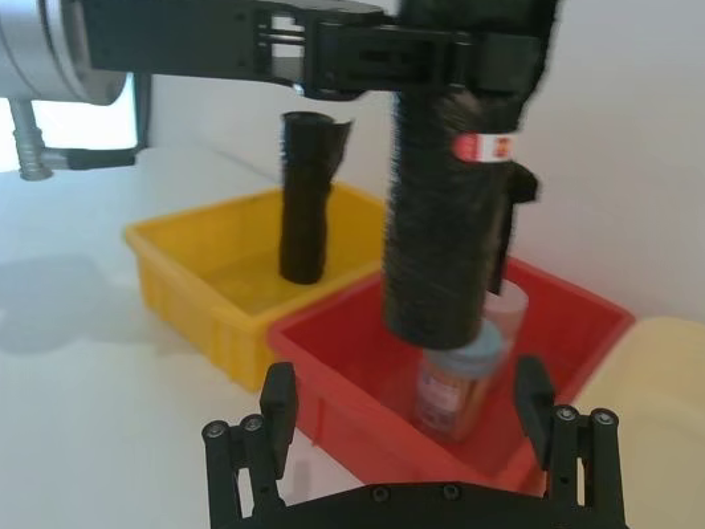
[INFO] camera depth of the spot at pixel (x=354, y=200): 55.6cm
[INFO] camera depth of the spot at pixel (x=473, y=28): 15.9cm
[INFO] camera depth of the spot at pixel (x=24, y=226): 55.5cm
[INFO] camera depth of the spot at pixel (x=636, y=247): 44.0cm
